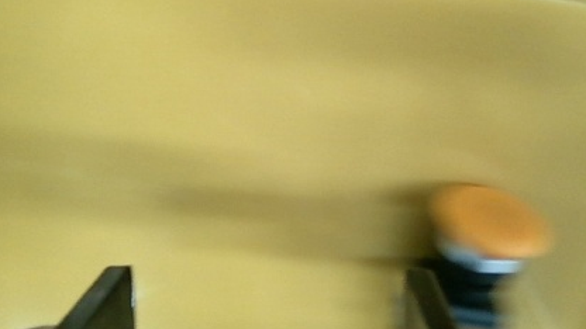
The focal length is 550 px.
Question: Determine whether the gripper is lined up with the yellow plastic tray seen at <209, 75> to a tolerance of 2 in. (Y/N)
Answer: N

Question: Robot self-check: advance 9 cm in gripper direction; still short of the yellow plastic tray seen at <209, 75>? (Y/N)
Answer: N

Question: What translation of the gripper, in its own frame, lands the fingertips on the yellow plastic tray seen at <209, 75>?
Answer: 1.0 in left, then 2.4 in up, then 1.5 in forward

